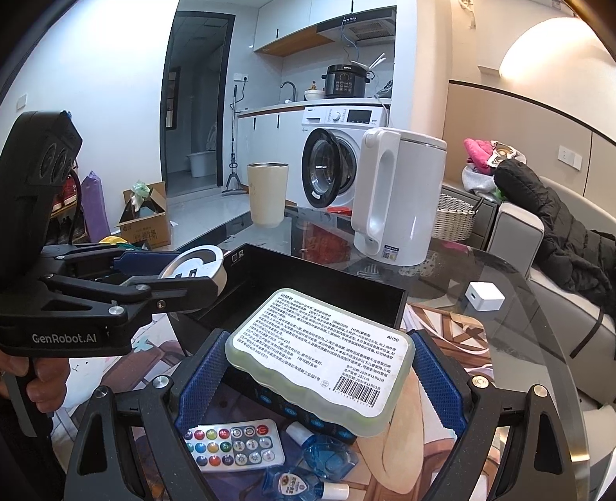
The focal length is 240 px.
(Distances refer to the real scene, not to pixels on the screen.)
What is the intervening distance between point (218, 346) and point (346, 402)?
0.195 ft

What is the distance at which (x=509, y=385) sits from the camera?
0.161 m

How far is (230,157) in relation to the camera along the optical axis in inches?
91.76

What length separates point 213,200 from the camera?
2.215 metres

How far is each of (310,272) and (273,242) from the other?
0.724 feet

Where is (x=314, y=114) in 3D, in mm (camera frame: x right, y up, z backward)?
(29, 860, -1346)

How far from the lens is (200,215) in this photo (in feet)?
6.042

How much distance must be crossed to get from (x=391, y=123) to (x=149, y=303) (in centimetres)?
126.1

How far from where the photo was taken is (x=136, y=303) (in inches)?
3.54

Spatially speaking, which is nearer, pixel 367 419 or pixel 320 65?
pixel 367 419

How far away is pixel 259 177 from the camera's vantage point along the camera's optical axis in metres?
0.439

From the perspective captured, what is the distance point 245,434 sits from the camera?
133 millimetres

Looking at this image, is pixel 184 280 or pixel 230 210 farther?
pixel 230 210

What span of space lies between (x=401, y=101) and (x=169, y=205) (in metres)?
2.203

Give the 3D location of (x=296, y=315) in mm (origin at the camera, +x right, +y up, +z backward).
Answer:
(-6, -31, -112)

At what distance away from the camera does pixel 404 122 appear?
0.995 m

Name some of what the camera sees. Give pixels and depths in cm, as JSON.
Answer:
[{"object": "pale green rectangular case", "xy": [321, 365], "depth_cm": 8.9}]

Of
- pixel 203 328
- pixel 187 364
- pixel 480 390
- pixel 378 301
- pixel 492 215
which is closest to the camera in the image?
pixel 480 390
